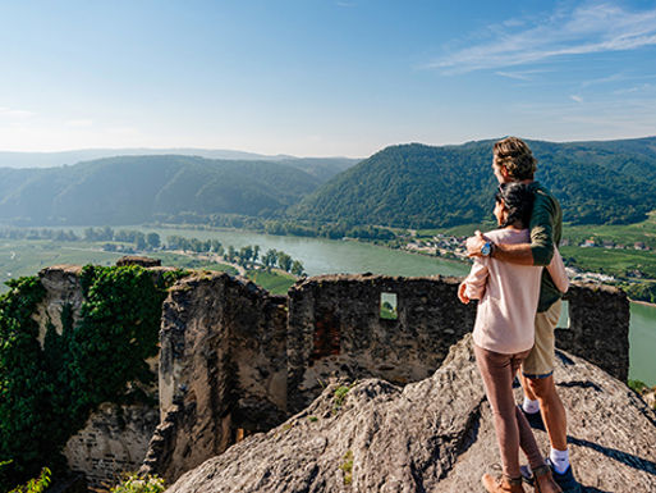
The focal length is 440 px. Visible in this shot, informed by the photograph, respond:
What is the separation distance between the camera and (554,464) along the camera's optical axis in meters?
2.99

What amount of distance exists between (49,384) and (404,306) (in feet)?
23.4

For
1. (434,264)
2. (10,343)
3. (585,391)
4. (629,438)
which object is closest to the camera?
(629,438)

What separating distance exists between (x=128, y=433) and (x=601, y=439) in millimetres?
8154

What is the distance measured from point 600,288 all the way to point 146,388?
8.21 m

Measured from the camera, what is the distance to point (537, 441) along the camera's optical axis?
3489mm

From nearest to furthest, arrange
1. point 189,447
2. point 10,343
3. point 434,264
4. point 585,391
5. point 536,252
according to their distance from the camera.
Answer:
point 536,252 → point 585,391 → point 189,447 → point 10,343 → point 434,264

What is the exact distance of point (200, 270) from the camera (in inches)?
327

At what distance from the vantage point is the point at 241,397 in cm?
871

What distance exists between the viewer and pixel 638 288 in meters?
53.6

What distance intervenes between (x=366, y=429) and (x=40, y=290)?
786 cm

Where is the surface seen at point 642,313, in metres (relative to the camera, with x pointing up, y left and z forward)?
(-7.26, -34.16, 49.15)

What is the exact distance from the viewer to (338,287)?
7943mm

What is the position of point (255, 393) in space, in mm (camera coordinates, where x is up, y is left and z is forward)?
(-2904, 1444, 8669)

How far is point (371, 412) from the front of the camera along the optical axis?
395 centimetres

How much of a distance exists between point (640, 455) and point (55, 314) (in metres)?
9.41

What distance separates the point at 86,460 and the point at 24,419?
1.44m

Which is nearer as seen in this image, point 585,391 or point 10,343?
point 585,391

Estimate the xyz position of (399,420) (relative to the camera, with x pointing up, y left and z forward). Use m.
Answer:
(-1.47, -0.60, 3.75)

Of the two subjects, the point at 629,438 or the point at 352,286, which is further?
the point at 352,286

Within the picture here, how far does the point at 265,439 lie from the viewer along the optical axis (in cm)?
444

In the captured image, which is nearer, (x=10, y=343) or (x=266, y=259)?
(x=10, y=343)

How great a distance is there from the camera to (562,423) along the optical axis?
117 inches
